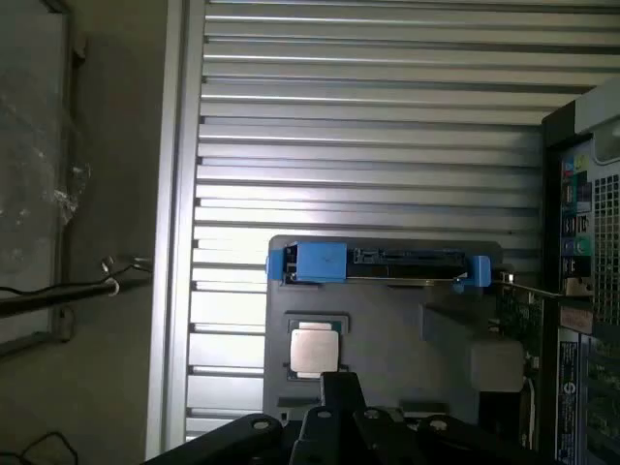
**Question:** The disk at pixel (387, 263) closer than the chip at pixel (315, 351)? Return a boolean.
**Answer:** true

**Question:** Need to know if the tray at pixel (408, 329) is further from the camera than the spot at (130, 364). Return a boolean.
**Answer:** false

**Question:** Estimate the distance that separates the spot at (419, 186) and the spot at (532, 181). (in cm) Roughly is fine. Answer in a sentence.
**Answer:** Measured in 3D, the distance from the spot at (419, 186) to the spot at (532, 181) is 11 centimetres.

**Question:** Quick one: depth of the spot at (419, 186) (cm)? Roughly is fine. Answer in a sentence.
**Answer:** Along the camera's viewing axis, the spot at (419, 186) is 36 centimetres out.

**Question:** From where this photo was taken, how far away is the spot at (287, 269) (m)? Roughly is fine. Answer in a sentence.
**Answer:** From the viewpoint of this photo, the spot at (287, 269) is 0.20 metres away.

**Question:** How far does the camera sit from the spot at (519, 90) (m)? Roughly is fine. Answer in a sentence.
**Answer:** In this image, the depth of the spot at (519, 90) is roughly 0.36 metres.

